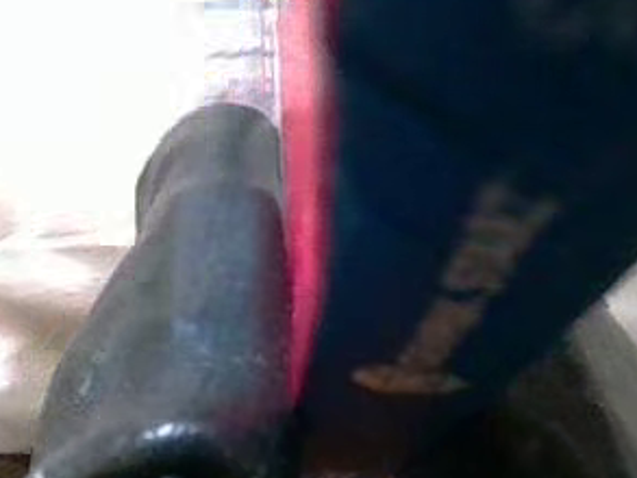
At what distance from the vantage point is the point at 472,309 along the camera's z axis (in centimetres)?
6.5

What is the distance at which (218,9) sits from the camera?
0.808 ft

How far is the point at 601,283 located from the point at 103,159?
0.201 meters

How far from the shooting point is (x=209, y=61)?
245mm

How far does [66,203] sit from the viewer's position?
0.804ft

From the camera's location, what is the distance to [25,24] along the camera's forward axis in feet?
0.808

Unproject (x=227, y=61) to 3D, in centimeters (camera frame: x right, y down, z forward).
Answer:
(-2.6, -5.0, 24.5)

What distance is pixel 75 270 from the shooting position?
0.247m

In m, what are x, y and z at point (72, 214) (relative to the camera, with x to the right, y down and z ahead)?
(-0.070, -0.007, 0.245)

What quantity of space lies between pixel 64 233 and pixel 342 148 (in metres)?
0.207

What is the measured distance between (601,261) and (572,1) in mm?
23

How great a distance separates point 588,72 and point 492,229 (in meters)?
0.014

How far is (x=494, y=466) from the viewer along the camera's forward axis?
0.207 feet

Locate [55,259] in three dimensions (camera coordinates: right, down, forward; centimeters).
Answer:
(-7.6, 0.6, 24.7)

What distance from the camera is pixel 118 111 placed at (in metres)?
0.245

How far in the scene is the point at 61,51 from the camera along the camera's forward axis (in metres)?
0.246
